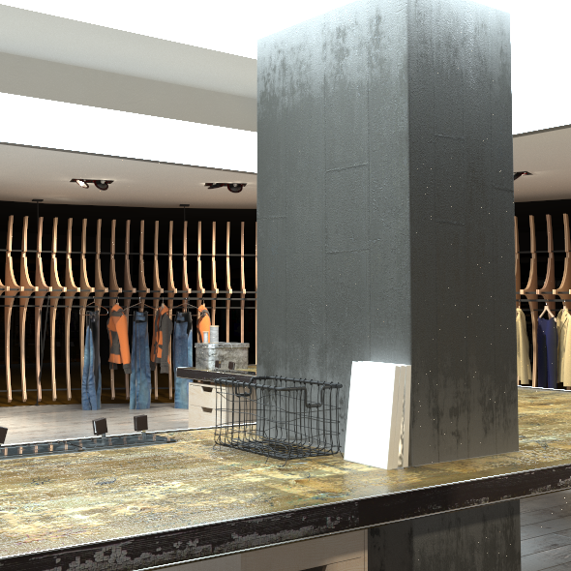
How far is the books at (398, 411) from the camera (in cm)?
317.2
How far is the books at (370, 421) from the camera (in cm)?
313.3
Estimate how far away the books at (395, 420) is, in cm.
314.9
